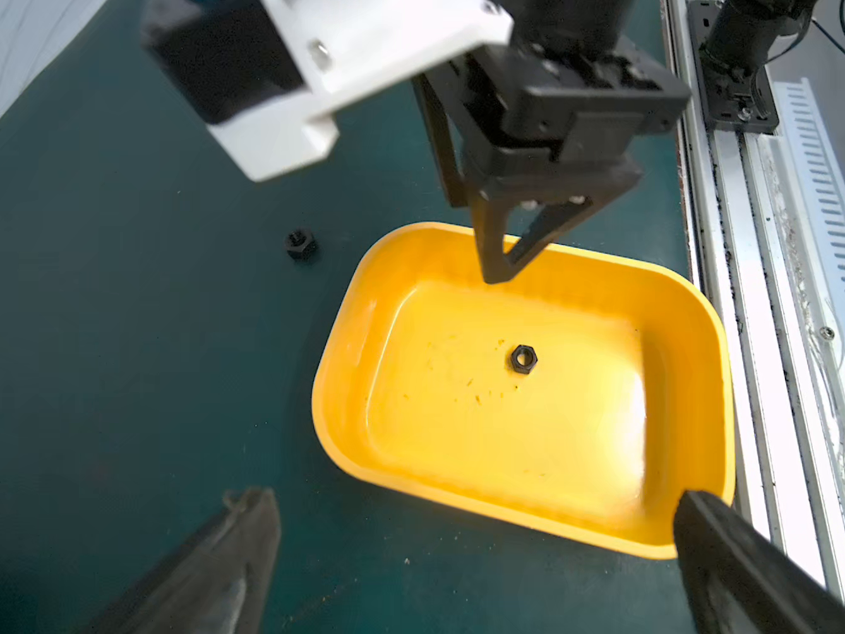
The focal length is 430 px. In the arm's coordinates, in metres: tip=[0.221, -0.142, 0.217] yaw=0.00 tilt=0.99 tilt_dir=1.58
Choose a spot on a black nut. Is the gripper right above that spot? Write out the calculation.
Black nut: pixel (523, 358)
Where the gripper would land: (480, 528)
Error right in the picture ~ 0.032 m
Error up in the picture ~ 0.104 m
Picture right, in the arm's axes = (cos(yaw), sin(yaw)) = (cos(0.00), sin(0.00)) = (1.000, 0.000)
Picture up, in the arm's axes = (-sin(yaw), cos(yaw)) = (0.000, 1.000)
Move = error right * picture right + error up * picture up = 0.032 * (1.000, 0.000) + 0.104 * (0.000, 1.000) = (0.032, 0.104) m
New position = tip + move = (0.221, -0.142) + (0.032, 0.104) = (0.253, -0.038) m
Distance to move = sqrt(0.032**2 + 0.104**2) = 0.109 m
Lined up (within 0.02 m)? 0.109 >= 0.02, so no
